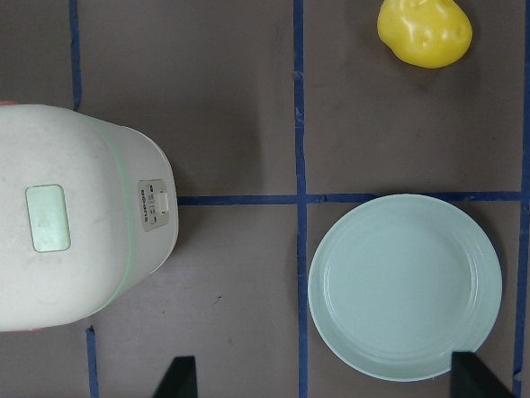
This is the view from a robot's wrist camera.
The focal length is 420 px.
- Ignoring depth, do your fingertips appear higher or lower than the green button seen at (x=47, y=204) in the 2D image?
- Lower.
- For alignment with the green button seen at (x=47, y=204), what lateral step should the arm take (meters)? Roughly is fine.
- Left 0.18 m.
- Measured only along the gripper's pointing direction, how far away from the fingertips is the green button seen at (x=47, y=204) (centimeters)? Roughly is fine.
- 13 cm.
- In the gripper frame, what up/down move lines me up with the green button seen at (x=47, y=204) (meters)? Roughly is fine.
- Up 0.05 m.
